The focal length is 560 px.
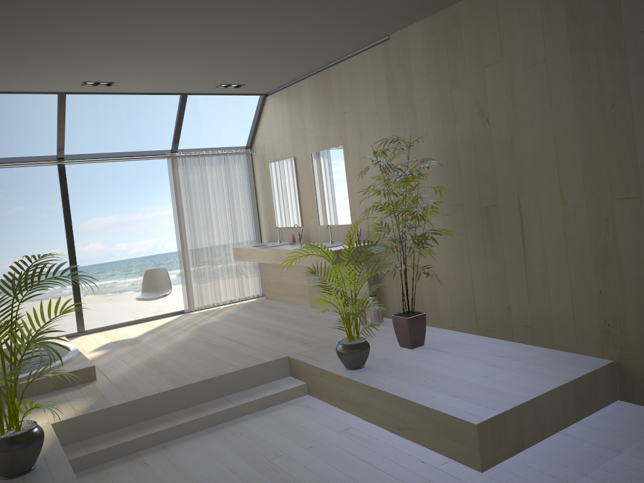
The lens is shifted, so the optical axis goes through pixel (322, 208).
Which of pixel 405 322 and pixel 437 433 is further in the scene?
pixel 405 322

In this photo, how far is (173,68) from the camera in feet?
18.3

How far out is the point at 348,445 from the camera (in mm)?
3502

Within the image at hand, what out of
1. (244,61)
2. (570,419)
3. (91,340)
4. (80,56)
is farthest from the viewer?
(91,340)

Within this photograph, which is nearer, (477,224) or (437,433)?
(437,433)

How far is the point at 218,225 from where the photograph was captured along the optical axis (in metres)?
7.47

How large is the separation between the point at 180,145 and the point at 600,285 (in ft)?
49.6

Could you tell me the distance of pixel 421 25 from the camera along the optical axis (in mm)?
4893

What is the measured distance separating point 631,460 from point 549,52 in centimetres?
260

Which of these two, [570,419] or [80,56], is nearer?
[570,419]

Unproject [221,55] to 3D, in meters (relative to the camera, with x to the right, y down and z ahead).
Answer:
(-0.95, -1.45, 5.27)

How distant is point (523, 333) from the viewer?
4.32 m

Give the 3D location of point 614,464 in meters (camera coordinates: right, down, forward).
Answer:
(1.54, 1.35, 2.93)

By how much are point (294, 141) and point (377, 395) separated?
387 centimetres

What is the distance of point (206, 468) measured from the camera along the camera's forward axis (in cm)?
341

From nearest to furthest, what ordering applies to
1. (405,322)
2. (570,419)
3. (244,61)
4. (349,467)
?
(349,467)
(570,419)
(405,322)
(244,61)

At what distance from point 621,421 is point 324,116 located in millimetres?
4141

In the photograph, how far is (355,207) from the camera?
5.99 metres

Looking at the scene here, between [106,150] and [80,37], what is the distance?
13.0m

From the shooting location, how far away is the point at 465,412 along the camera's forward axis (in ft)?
10.4

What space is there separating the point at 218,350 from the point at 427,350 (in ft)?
6.45

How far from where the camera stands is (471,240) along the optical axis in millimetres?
4667

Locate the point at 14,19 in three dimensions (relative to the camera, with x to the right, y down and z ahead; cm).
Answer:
(-211, -129, 382)
